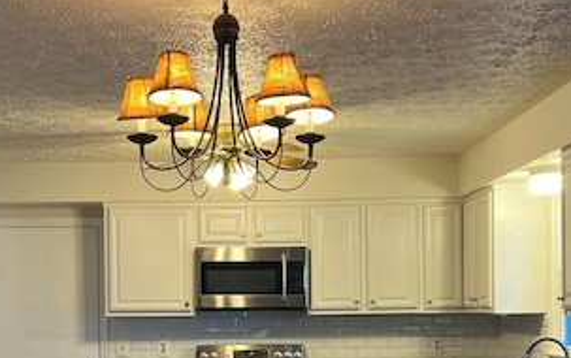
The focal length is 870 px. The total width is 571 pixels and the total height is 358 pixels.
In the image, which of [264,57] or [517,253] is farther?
[517,253]

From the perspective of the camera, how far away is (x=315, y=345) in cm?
591

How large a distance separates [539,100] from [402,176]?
1684mm

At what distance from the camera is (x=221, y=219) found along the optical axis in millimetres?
5686

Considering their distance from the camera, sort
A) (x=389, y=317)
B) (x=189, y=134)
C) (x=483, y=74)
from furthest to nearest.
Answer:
(x=389, y=317), (x=483, y=74), (x=189, y=134)

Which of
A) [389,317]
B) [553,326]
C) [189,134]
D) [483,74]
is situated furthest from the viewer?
[389,317]

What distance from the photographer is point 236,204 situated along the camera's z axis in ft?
18.7

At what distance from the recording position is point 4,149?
5138 millimetres

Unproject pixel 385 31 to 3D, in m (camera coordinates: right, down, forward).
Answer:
(0.33, -0.50, 3.02)

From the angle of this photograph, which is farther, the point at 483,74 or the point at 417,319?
the point at 417,319

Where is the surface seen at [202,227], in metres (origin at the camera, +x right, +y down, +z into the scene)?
(-0.54, 0.32, 5.66)

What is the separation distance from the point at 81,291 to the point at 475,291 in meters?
2.62

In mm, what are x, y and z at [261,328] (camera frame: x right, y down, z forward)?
(-169, 1026, 5898)

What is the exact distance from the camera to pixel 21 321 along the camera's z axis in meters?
5.82

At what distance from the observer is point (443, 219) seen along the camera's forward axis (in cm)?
577

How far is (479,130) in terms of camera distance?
494 cm

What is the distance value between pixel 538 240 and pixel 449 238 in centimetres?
71

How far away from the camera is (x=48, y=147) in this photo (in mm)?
5120

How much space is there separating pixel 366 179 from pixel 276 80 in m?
3.50

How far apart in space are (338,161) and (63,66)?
275 centimetres

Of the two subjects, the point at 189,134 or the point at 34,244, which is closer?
the point at 189,134

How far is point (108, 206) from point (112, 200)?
0.05m

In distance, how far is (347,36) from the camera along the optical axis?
3.07 meters
